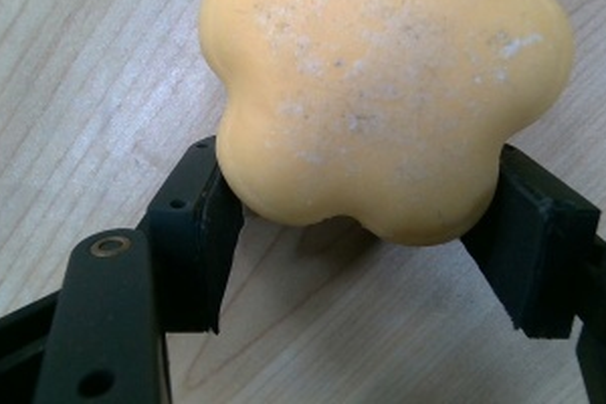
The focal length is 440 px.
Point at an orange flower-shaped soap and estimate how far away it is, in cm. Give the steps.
Pixel: (386, 49)
Opposite edges: (223, 81), (564, 81)
Apparent size = 564 − 223 = 341 px
Physical size ≈ 5.2 cm
Depth = focal length × physical size / apparent size = 440 × 5.2 / 341 = 6.7 cm
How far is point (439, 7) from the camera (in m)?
0.062
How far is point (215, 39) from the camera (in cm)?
6.8
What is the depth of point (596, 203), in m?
0.106
